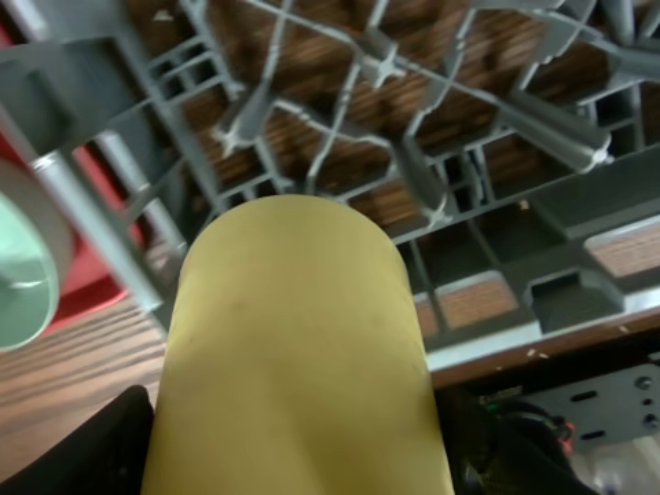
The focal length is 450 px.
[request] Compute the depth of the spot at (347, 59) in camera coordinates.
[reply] 212 millimetres
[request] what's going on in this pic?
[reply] A gripper is holding a yellow cup-like object over a dark gray rack on a wood surface, with a pale green round item and something red at the left.
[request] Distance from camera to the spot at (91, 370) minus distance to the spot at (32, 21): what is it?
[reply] 173 millimetres
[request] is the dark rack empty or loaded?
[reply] looks empty
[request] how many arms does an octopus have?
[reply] eight
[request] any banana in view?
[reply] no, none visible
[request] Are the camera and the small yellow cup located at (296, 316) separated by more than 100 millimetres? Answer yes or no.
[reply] no
